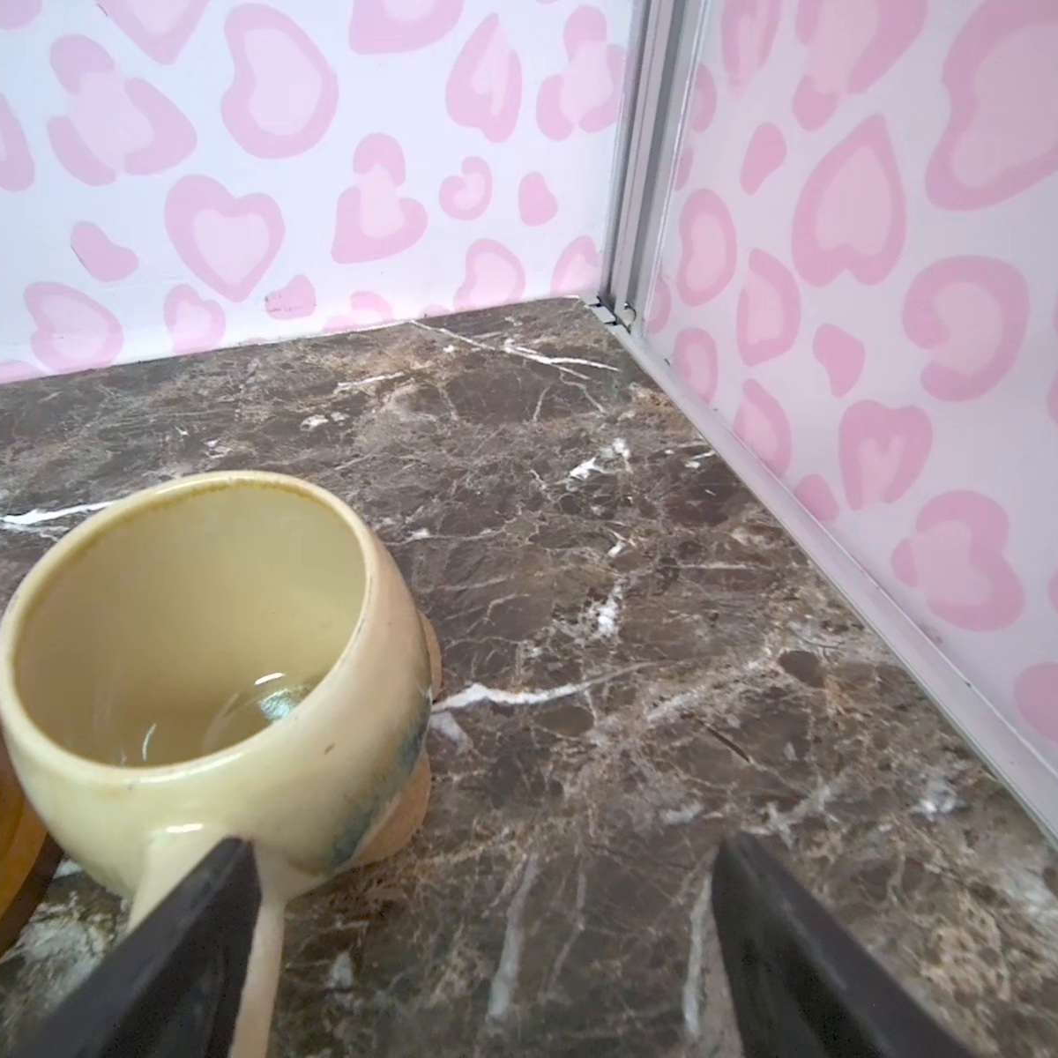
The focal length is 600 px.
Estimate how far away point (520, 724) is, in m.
0.22
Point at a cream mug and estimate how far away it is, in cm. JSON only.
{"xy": [266, 592], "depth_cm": 19.2}
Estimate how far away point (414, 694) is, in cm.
15.1
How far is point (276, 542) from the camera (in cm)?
18.1
